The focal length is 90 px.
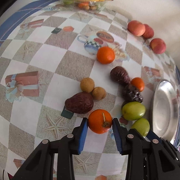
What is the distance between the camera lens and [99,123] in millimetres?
101

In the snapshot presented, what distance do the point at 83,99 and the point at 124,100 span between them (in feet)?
0.31

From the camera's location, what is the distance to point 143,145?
2.22 inches

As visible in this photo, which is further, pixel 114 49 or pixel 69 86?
pixel 114 49

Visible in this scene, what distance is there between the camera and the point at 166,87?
8.40 inches

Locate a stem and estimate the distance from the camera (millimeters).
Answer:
(103,117), 104 millimeters

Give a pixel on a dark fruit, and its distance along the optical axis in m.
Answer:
(78,102), 0.123 m

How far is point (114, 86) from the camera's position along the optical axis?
17.2 cm

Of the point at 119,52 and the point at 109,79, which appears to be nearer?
the point at 109,79

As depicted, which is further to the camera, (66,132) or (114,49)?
(114,49)

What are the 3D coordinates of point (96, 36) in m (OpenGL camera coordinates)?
(0.012, 0.141, -0.193)

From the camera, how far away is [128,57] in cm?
20.5

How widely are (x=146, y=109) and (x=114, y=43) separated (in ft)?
0.66

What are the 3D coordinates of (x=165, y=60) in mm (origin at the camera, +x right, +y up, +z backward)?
(399, 176, -301)

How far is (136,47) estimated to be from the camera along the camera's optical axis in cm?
22.3

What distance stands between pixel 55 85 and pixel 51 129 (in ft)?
0.25

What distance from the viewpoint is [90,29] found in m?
0.20

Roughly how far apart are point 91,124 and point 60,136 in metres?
0.07

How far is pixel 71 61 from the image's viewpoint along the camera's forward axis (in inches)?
6.37
